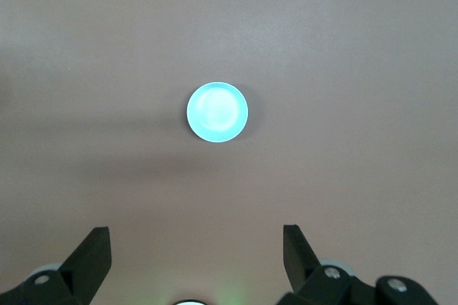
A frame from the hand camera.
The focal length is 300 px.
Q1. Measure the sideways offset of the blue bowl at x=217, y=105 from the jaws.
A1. Right by 0.016 meters.

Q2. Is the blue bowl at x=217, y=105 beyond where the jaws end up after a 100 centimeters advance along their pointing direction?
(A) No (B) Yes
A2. (A)

